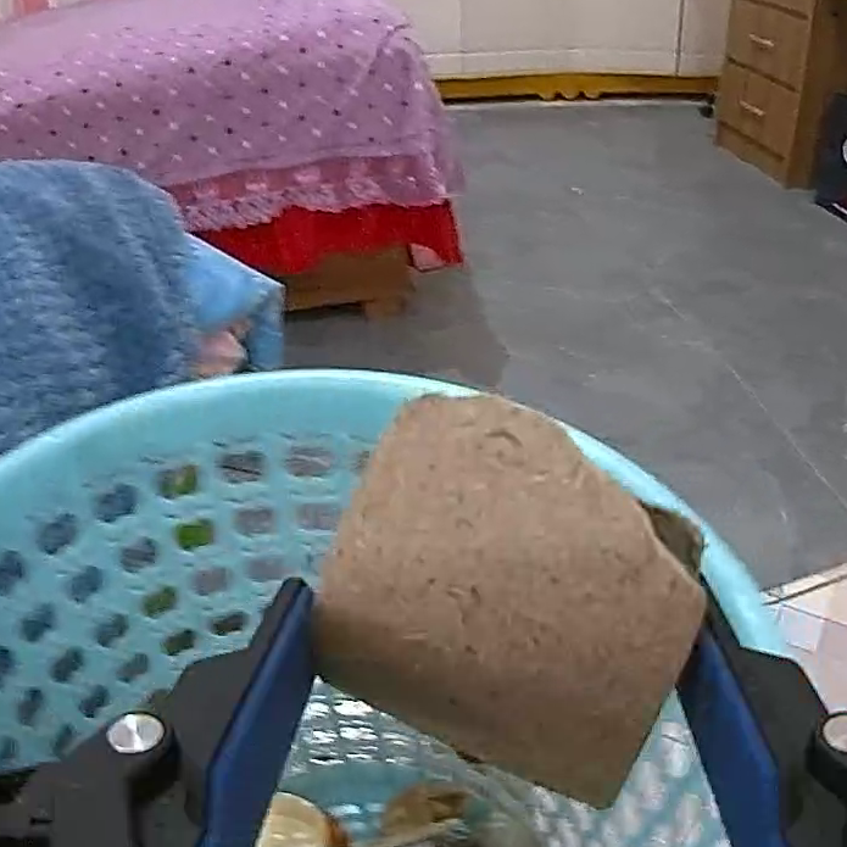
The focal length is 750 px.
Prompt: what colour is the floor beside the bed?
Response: grey

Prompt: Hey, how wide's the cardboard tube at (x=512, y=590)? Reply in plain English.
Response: roughly 5.1 cm

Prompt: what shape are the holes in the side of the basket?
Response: they're small rounded rectangles.

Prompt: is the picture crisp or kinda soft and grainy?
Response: kinda soft and grainy

